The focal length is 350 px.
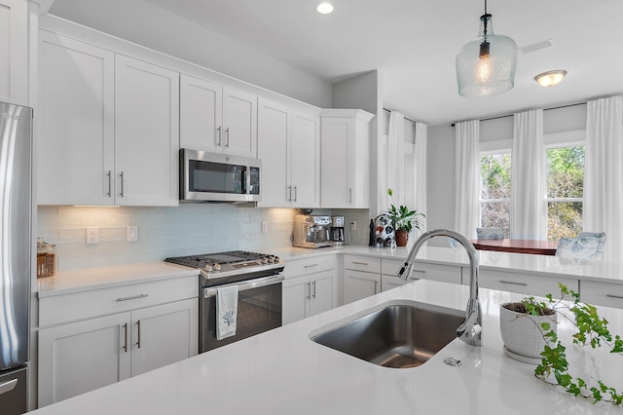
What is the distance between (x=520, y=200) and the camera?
536 cm

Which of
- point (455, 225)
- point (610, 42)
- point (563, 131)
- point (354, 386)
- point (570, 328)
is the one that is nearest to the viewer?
point (354, 386)

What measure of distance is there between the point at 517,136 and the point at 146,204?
17.6 ft

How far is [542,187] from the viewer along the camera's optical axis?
5250mm

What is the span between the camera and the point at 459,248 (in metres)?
3.77

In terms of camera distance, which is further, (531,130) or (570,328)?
(531,130)

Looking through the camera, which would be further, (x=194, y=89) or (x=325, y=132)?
(x=325, y=132)

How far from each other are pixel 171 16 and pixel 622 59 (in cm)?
445

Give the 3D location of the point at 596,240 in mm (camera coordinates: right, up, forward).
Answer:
(2782, -319, 3395)

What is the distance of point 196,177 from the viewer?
258 cm

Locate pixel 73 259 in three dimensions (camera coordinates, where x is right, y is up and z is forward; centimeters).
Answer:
(-157, -34, 229)

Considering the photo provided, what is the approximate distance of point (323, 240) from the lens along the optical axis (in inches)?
147

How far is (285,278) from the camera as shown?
2.96 metres

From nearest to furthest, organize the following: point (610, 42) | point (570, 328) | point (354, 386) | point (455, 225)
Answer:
point (354, 386) < point (570, 328) < point (610, 42) < point (455, 225)

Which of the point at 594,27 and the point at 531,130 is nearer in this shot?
the point at 594,27

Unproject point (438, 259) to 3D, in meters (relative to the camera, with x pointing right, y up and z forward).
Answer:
(1.06, -0.43, 2.90)

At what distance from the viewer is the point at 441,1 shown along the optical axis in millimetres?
2643

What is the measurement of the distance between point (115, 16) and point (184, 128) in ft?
3.15

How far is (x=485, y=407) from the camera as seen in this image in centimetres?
73

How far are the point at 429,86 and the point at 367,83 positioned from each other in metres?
0.95

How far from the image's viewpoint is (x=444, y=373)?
2.93 feet

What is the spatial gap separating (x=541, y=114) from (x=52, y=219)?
19.9 ft

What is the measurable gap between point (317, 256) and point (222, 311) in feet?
3.73
